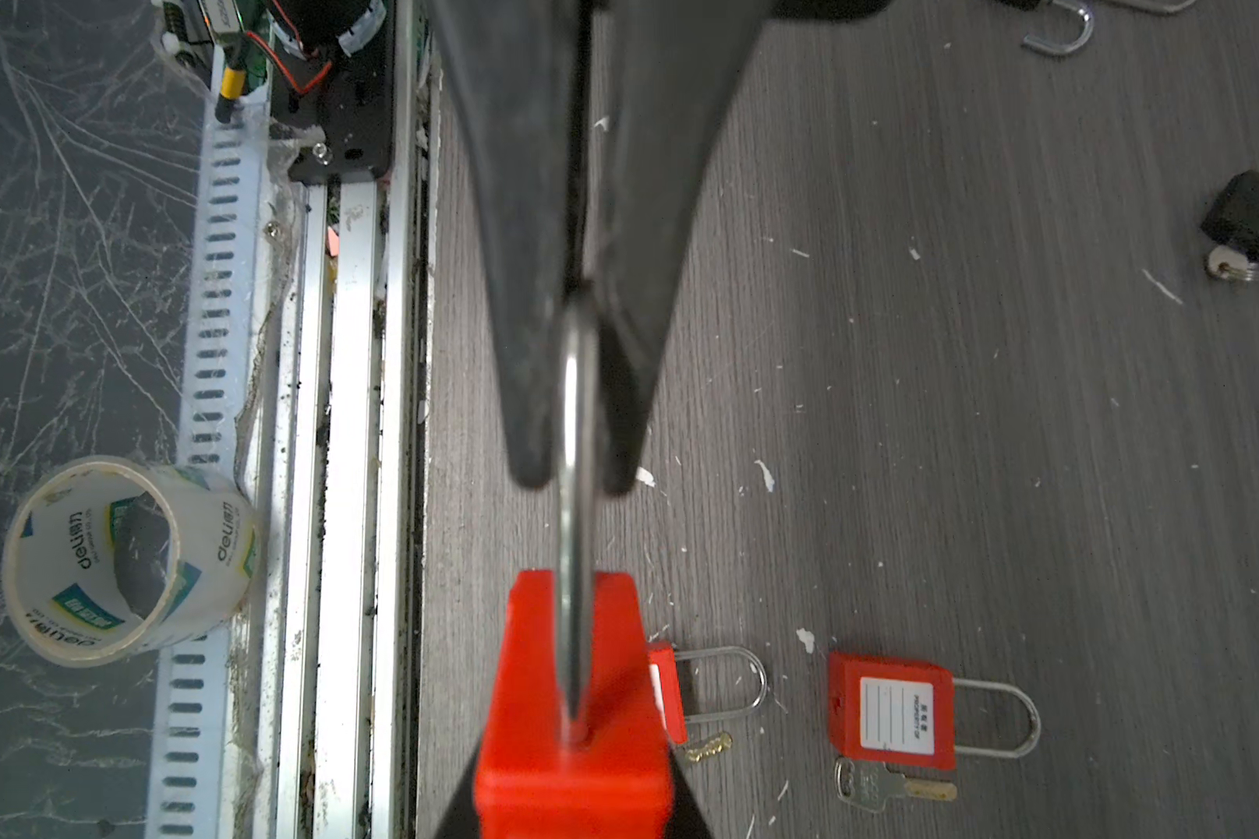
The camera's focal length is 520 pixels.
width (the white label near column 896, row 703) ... 29 mm
